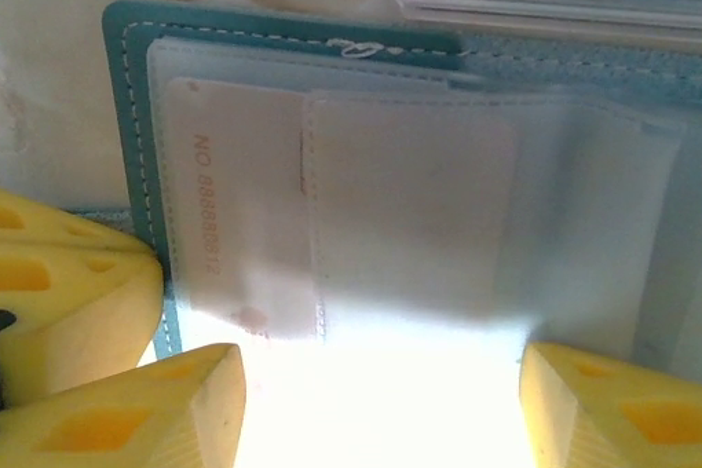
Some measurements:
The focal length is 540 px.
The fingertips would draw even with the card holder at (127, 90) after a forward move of 0.018m.
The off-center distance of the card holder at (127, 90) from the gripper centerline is 0.043m to the left.
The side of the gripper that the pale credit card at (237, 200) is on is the left.
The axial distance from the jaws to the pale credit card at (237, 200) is 0.011m.
